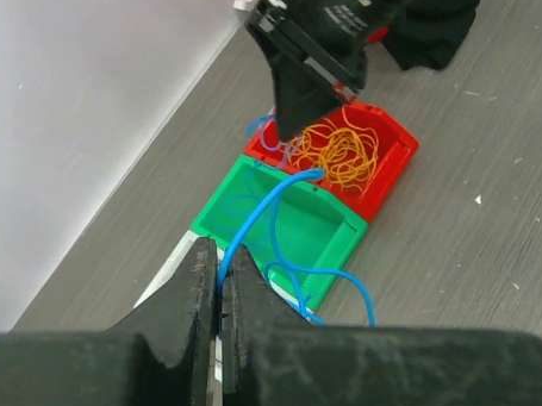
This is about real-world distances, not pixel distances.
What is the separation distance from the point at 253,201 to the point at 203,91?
0.272 metres

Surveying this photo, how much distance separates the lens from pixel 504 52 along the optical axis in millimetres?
689

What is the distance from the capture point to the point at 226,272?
117 millimetres

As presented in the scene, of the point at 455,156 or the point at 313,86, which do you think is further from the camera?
the point at 455,156

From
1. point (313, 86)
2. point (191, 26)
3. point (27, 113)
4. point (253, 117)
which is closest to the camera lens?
point (313, 86)

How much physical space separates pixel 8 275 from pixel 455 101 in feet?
2.302

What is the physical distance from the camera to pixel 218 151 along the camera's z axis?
800 millimetres

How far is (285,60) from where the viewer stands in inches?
15.32

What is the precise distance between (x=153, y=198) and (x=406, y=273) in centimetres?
40.8

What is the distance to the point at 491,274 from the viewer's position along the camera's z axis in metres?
0.571

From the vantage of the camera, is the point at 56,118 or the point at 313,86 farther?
the point at 56,118

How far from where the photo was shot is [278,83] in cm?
41.2

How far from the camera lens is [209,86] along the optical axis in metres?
0.878

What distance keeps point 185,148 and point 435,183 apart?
15.48 inches

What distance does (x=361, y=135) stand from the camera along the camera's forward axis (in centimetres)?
66.9

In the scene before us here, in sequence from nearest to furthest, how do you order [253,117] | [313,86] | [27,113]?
1. [313,86]
2. [27,113]
3. [253,117]

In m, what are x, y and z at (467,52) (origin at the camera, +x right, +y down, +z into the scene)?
(0.263, -0.202, 0.709)

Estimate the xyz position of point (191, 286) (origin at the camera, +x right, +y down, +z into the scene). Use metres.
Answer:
(-0.016, 0.017, 0.104)

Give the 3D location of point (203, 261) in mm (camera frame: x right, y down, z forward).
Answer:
(-16, 14, 122)

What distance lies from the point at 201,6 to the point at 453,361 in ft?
3.000

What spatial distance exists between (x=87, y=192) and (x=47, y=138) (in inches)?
4.78

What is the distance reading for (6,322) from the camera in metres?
0.815
